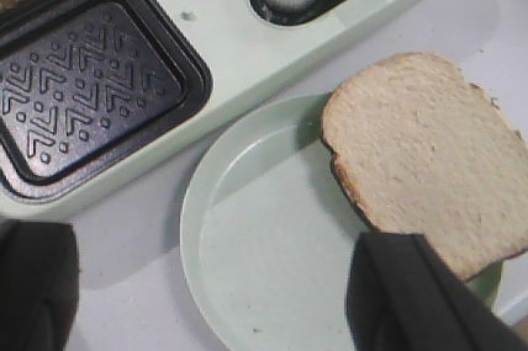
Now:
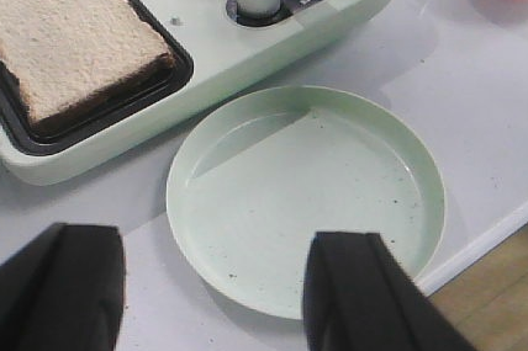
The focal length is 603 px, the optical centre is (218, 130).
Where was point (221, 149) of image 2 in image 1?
[243, 169]
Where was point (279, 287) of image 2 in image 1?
[311, 350]
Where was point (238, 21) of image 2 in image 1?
[265, 16]
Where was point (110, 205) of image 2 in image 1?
[117, 237]
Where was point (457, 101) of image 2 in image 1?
[518, 106]
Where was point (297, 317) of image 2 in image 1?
out of view
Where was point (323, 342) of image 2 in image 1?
on the gripper
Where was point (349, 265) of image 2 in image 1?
on the gripper
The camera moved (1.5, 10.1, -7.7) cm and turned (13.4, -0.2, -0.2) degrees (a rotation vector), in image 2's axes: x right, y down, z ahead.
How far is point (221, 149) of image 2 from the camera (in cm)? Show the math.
Same point in image 1: (243, 169)
Lens distortion: small
With the camera's turn undone = (243, 169) rotated by (-13.4, 0.2, 0.2) degrees = (246, 316)
Parallax in y = 316 − 149 = 167 px
Pixels from centre = 316 − 130 = 186 px
Depth = (focal length × move down − pixels from centre × move ahead) / parallax = (603 × 10.1 − 186 × (-7.7)) / 167 = (6090.3 − (-1432.2)) / 167 = 7522.5 / 167 = 45.0 cm
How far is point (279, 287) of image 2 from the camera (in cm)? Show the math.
Same point in image 1: (311, 350)
Lens distortion: small
With the camera's turn undone = (311, 350) rotated by (-13.4, 0.2, 0.2) degrees = (324, 529)
Parallax in y = 529 − 287 = 242 px
Pixels from centre = 529 − 130 = 399 px
Depth = (focal length × move down − pixels from centre × move ahead) / parallax = (603 × 10.1 − 399 × (-7.7)) / 242 = (6090.3 − (-3072.3)) / 242 = 9162.6 / 242 = 37.9 cm
